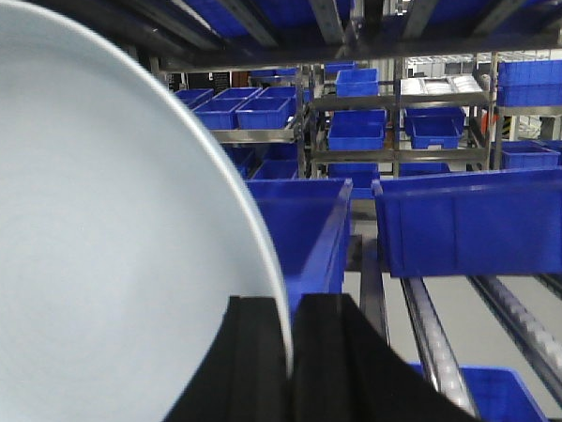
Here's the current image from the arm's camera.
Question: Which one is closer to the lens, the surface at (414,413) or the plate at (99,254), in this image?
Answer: surface at (414,413)

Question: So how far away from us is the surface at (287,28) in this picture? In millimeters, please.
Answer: 991

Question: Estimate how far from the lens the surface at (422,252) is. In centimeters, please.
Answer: 88.3

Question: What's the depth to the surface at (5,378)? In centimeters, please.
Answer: 16.8

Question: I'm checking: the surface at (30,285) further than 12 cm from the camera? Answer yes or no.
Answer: Yes

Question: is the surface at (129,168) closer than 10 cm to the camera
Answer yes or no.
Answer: No

